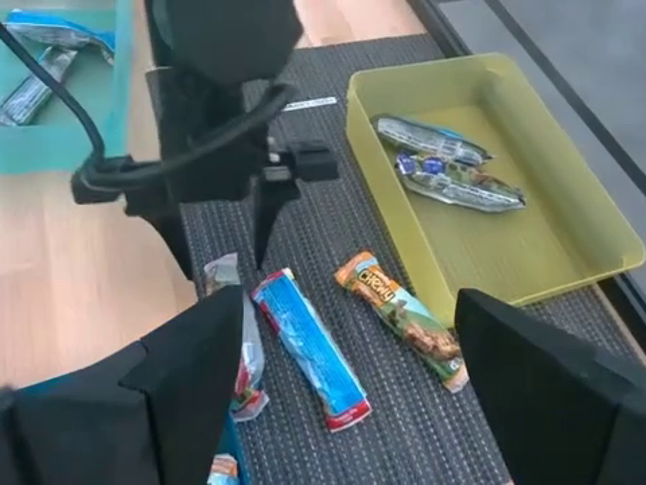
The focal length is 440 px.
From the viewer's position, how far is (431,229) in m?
0.426

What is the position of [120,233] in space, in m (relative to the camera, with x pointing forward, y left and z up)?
(0.383, 0.182, 0.008)

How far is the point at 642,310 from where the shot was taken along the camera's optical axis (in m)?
0.401

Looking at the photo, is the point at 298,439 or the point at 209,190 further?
the point at 298,439

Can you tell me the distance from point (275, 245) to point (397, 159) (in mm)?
151

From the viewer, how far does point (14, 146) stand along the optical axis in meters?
0.365

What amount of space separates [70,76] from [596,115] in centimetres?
196.1

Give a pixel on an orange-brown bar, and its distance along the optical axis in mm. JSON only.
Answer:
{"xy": [401, 317], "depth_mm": 358}

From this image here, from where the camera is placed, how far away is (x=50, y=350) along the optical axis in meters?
0.331

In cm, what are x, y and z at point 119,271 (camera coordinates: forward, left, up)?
(36.8, 17.6, -2.5)

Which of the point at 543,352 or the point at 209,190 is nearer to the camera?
the point at 543,352

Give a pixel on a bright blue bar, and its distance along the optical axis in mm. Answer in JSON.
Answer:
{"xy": [311, 346], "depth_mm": 337}

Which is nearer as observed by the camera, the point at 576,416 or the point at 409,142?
the point at 576,416

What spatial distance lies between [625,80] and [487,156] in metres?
1.985

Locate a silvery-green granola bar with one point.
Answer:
[250, 353]

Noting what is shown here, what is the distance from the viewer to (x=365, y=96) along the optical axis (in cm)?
44.3

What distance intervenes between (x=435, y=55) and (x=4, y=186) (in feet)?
1.630

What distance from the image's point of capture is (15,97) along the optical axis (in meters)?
0.402

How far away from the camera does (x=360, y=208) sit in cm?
42.9

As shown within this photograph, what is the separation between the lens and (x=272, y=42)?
0.211 m
